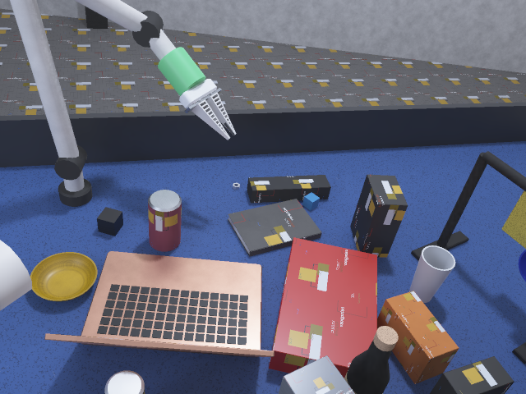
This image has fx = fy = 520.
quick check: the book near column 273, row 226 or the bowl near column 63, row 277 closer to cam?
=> the bowl
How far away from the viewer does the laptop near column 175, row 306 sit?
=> 96.6 cm
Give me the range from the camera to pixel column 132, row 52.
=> 332.3 cm
